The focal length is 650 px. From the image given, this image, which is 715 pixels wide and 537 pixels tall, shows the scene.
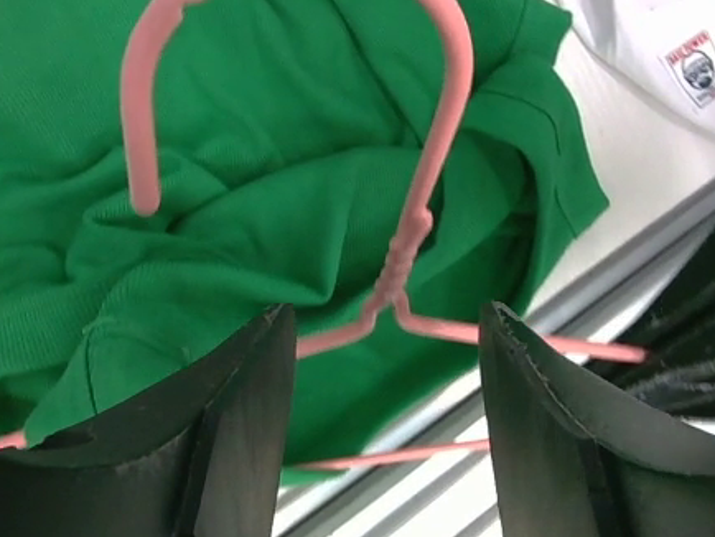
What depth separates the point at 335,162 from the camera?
0.841 ft

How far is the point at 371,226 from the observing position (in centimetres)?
26.2

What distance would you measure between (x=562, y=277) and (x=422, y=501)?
0.130 metres

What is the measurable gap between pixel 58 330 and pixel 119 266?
0.092ft

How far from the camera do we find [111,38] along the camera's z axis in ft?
0.736

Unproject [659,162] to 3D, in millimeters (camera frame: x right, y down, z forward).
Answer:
(167, -59, 347)

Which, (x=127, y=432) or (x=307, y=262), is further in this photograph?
(x=307, y=262)

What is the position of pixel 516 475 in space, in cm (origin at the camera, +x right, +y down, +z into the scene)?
(2.7, 3.4, 10.8)

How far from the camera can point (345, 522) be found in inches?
11.38

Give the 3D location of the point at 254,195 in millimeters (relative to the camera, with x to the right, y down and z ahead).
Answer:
(-40, -28, 250)

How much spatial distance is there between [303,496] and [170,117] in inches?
6.58

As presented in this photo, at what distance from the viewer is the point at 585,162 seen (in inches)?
10.83

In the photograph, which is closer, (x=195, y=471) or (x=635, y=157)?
(x=195, y=471)

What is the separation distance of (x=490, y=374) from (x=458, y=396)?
0.587 feet

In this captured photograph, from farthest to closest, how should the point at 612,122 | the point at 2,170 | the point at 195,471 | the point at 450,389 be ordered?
the point at 612,122 > the point at 450,389 > the point at 2,170 > the point at 195,471

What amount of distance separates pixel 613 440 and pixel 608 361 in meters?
0.145

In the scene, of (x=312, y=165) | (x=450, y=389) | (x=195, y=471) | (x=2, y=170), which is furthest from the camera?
(x=450, y=389)

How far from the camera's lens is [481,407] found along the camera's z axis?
12.28 inches

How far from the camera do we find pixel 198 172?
0.791 ft

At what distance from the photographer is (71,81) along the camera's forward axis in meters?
0.219

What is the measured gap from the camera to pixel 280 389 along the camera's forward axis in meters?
0.133

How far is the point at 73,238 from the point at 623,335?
0.620 feet

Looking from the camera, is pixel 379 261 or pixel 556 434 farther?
pixel 379 261
